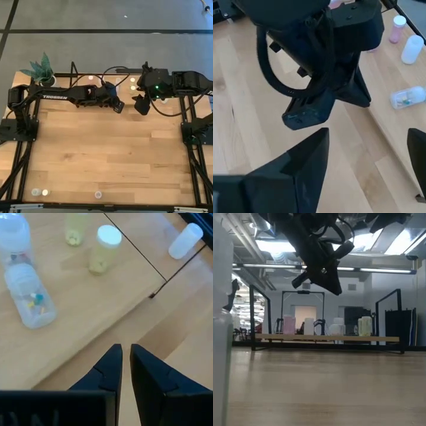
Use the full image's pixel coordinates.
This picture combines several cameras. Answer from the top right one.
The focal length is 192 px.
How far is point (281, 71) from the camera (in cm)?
48.5
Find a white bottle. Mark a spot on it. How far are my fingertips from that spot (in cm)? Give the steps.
Where the fingertips would meet: pixel (366, 138), depth ~ 10.9 cm
White bottle: pixel (412, 48), depth ~ 38.7 cm
Ahead = object depth - fingertip depth = 38.7 - 10.9 = 27.8 cm
Right of the fingertips ~ 12.1 cm
Down from the fingertips ~ -13.4 cm
Distance = sqrt(ahead**2 + right**2 + down**2) = sqrt(27.8**2 + 12.1**2 + (-13.4)**2) = 33.1 cm
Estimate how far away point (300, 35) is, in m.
0.179
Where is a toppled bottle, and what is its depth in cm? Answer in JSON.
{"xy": [412, 96], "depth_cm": 37.8}
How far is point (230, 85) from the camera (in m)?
0.474
